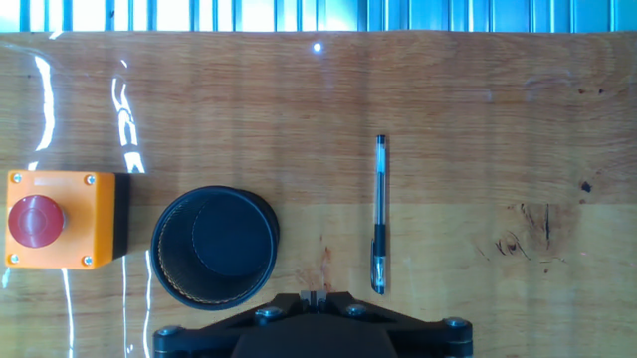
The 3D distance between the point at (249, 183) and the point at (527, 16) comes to 11.8 inches.
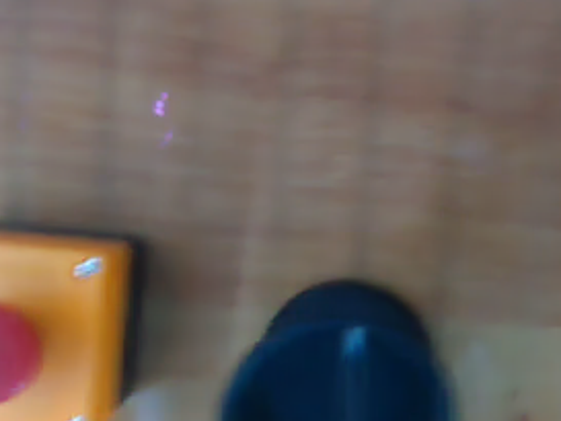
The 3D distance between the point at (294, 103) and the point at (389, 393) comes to 5.4 inches.
